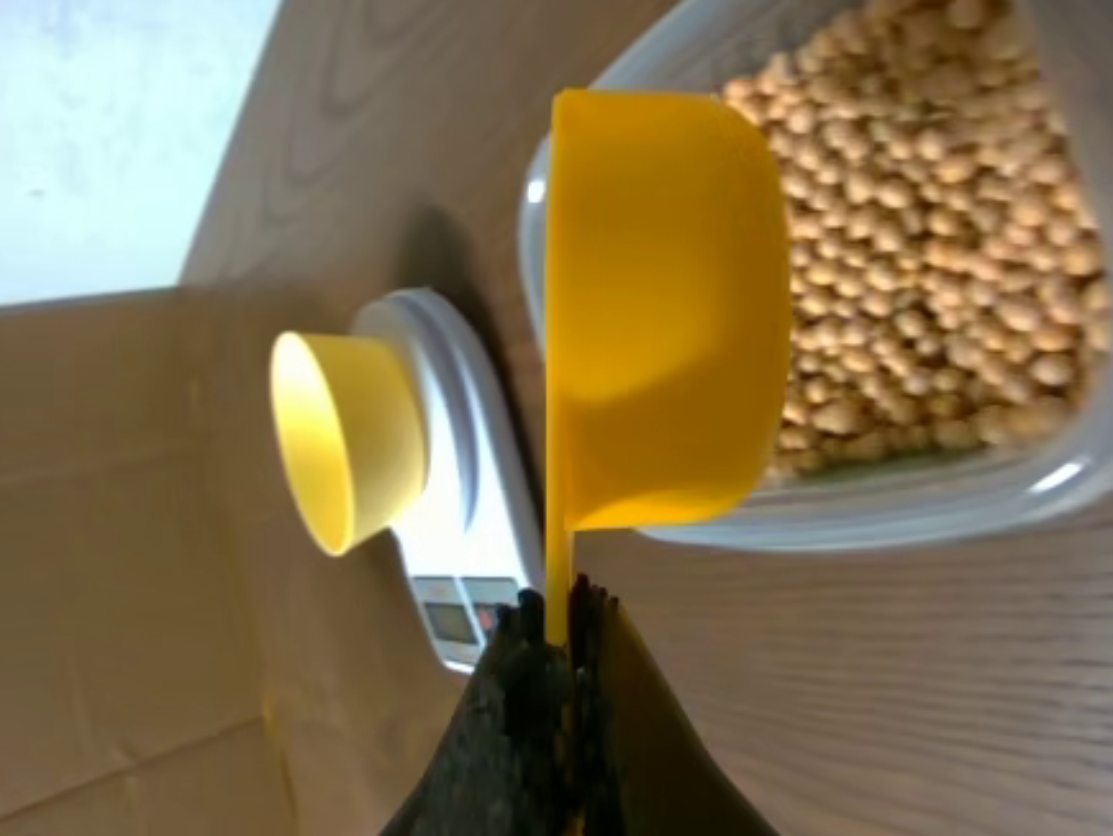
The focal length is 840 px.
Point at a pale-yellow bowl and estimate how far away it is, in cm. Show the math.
Position in the image: (344, 393)
Opposite edges: (333, 336), (369, 535)
Size in pixels = sqrt((369 - 333)^2 + (535 - 336)^2) = 202 px
Physical size: about 10.0 cm
Distance = focal length * physical size / size in pixels = 840 * 10.0 / 202 = 41.6 cm
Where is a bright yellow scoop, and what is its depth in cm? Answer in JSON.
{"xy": [668, 301], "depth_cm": 9.4}
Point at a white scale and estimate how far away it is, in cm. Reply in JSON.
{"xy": [470, 529], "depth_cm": 42.9}
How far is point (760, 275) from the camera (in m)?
0.10
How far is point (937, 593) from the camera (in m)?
0.23
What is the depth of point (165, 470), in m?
1.12
